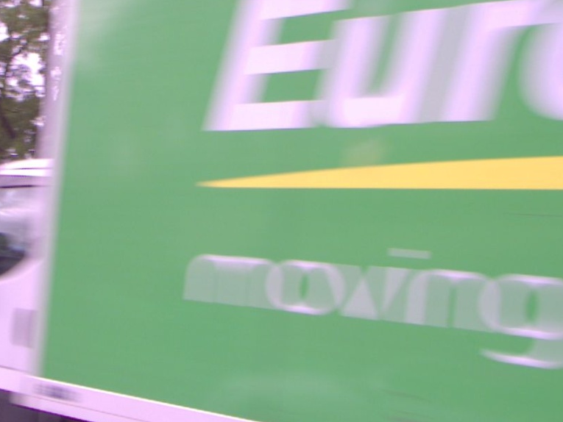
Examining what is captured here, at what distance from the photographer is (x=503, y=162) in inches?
114

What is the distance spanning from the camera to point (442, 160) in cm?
299

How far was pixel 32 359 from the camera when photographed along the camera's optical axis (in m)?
3.73

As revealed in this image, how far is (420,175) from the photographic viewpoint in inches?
120

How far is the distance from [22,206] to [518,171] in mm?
2398

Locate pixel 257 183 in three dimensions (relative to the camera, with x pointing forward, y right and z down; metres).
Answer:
(3.31, -0.12, -0.11)

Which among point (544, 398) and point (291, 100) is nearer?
point (544, 398)

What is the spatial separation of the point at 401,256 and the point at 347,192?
0.35 m

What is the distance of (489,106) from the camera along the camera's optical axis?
296 cm

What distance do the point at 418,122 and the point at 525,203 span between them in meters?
0.52

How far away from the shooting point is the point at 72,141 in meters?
3.84

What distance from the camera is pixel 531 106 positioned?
2.90 meters

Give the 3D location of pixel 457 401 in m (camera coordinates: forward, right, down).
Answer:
(2.79, 0.65, 0.70)

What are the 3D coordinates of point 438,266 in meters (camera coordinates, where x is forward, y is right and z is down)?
(2.94, 0.60, 0.22)

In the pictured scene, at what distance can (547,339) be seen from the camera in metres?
2.74

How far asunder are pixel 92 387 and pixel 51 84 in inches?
61.7

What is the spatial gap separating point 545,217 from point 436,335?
1.87 ft

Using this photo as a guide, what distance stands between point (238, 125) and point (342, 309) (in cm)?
96

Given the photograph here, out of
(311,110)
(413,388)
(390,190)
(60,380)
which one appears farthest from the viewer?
(60,380)

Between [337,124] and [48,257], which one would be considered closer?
[337,124]

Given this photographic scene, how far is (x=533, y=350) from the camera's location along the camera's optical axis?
274cm

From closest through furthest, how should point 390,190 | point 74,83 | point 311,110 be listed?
1. point 390,190
2. point 311,110
3. point 74,83
